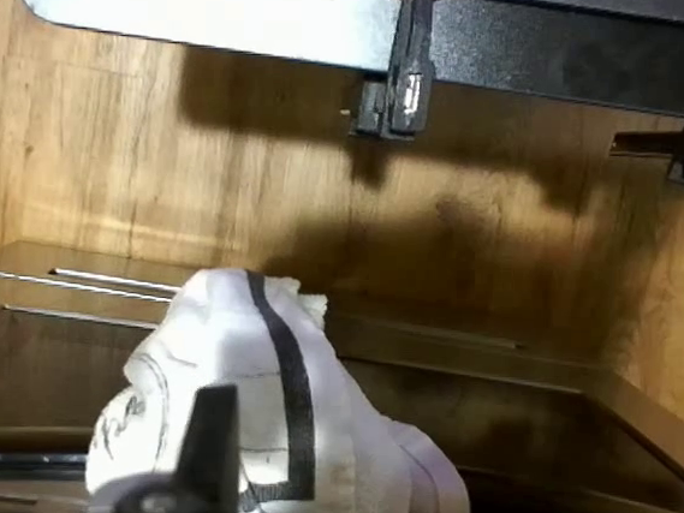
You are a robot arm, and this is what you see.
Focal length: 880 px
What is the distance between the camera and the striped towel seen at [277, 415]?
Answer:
Looks like 15.5 inches.
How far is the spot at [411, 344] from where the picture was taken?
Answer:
I'd say 38.7 inches.
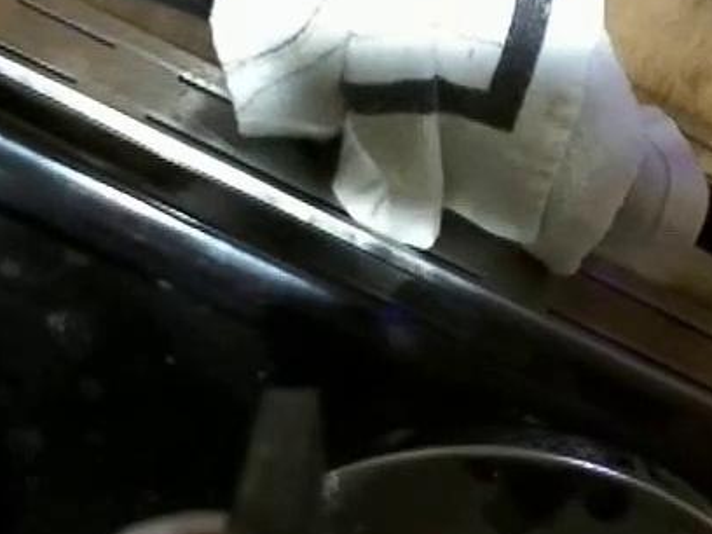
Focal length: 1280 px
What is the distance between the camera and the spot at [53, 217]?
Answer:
Looks like 15.1 inches.
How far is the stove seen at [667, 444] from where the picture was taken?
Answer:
I'd say 16.2 inches.
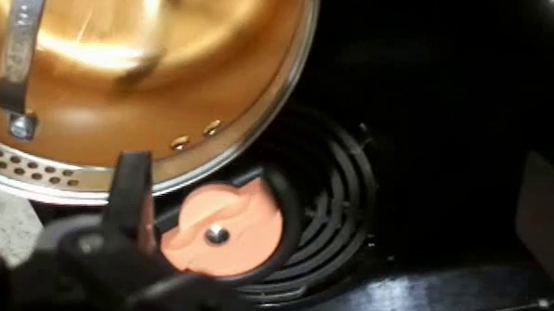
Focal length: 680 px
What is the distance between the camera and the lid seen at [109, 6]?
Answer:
Looks like 16.9 inches.
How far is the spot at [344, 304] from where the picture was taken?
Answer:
I'd say 23.0 inches.
